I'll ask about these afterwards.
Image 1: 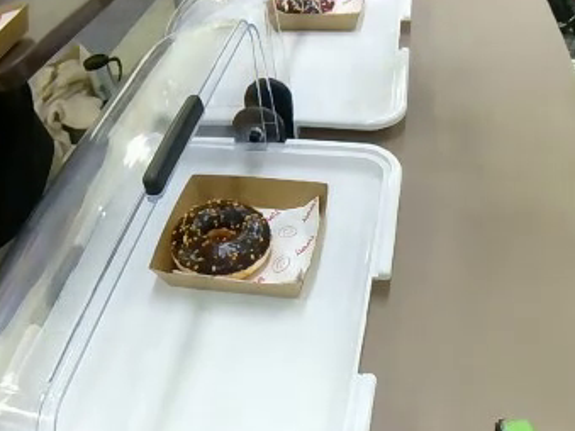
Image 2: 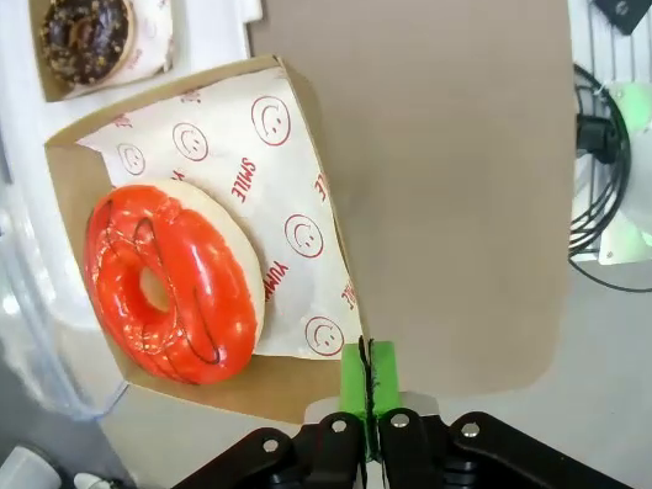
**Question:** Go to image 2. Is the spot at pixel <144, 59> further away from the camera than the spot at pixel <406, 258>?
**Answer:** nope

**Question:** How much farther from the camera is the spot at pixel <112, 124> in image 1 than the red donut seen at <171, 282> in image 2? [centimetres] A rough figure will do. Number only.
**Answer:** 30

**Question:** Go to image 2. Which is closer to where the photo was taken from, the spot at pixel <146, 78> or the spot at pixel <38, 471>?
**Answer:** spot at pixel <146, 78>

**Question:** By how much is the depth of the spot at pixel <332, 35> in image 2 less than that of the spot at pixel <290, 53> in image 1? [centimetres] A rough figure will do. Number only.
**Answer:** 52

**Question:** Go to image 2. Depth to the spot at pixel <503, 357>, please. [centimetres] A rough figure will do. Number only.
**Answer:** 44

